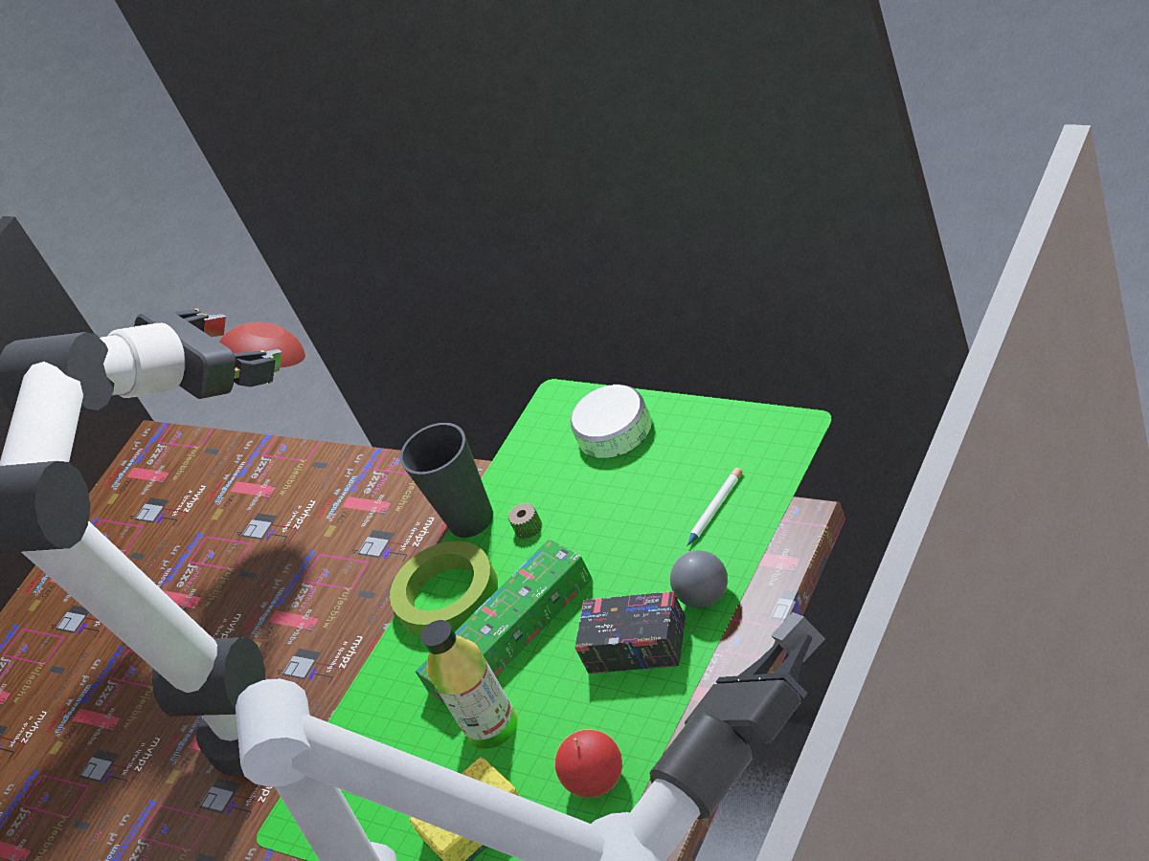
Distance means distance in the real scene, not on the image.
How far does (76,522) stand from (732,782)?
0.602 metres

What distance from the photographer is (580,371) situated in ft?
8.053

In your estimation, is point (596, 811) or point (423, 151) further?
point (423, 151)

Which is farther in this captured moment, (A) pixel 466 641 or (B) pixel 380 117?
(B) pixel 380 117

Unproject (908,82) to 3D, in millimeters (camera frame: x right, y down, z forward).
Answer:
(701, -731, 3956)

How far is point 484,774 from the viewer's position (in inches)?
68.52

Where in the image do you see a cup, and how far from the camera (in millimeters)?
(448, 477), 1953 millimeters

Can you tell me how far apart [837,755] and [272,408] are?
290.0cm

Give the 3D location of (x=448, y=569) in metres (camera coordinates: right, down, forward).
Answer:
(-0.134, 0.148, 2.000)

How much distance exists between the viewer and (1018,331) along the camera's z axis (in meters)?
1.319

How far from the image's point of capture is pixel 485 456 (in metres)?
2.703

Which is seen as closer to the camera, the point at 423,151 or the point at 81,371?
the point at 81,371

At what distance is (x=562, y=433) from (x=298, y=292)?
2.133ft

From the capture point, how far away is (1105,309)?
1.501m

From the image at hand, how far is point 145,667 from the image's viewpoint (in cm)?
205.0

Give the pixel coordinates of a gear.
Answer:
(525, 520)

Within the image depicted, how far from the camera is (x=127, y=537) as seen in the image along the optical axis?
2217 mm

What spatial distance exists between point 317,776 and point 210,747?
465 mm

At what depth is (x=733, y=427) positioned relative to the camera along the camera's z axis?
6.595ft
